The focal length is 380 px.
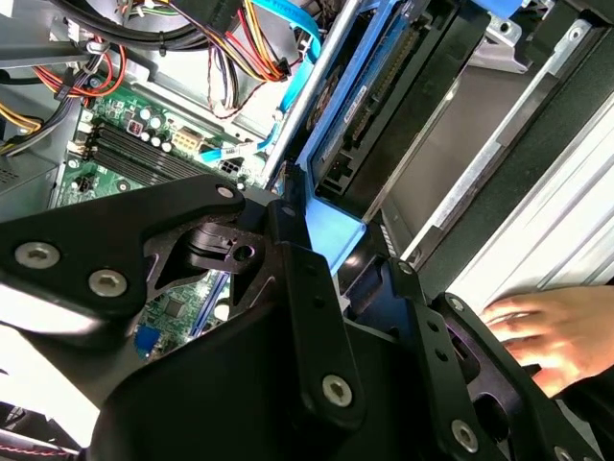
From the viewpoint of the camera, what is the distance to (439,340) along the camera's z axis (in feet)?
0.293

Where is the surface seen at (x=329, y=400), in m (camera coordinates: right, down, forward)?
(0.004, 0.027, 0.060)

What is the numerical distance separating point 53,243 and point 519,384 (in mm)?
109

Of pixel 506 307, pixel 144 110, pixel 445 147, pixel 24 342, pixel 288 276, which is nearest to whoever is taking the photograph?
pixel 24 342

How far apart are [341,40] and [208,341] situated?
14.2 cm

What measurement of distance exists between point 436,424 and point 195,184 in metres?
0.080

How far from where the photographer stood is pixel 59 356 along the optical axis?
0.201ft

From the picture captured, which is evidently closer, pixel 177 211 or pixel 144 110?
pixel 177 211

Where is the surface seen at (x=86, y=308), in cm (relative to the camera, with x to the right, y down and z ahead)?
(-3.5, 1.3, 6.0)

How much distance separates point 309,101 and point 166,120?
0.563ft

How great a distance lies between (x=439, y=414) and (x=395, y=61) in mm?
109

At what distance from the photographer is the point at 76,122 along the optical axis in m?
0.313

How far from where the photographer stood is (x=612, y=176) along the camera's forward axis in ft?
1.110

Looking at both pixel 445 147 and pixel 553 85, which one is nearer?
pixel 553 85

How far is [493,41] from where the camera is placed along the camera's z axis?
0.521 ft

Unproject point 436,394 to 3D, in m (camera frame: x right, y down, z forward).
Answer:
(0.025, 0.032, 0.073)

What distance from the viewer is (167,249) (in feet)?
0.302

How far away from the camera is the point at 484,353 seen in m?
0.105

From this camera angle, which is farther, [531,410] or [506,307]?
[506,307]

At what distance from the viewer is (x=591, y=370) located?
363mm

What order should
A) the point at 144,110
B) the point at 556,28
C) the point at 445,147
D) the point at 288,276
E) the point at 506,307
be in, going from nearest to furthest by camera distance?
the point at 288,276, the point at 556,28, the point at 445,147, the point at 144,110, the point at 506,307

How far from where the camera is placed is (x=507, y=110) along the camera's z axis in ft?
0.555

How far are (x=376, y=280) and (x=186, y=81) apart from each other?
0.251 m
